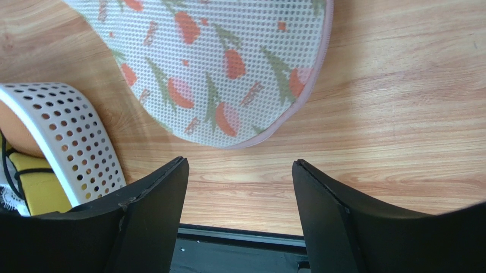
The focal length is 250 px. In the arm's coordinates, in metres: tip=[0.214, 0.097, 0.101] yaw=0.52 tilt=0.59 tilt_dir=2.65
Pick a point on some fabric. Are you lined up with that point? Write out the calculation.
Fabric: pixel (218, 59)
Spot straight below the gripper: (261, 133)
Gap right in the picture ≈ -0.034 m
Gap up in the picture ≈ 0.056 m
Picture right, in the arm's axes = (cos(yaw), sin(yaw)) = (cos(0.52), sin(0.52)) = (0.868, 0.497)
Picture up, in the arm's axes = (-sin(yaw), cos(yaw)) = (-0.497, 0.868)
Move = gap right × picture right + gap up × picture up = -0.034 × (0.868, 0.497) + 0.056 × (-0.497, 0.868) = (-0.057, 0.032) m
Target = tip + move = (0.214, 0.097) + (-0.057, 0.032) = (0.157, 0.129) m
Length of the move = √((-0.057)² + 0.032²) = 0.065 m
Lined up (within 0.02 m)? 0.065 ≥ 0.02, so no
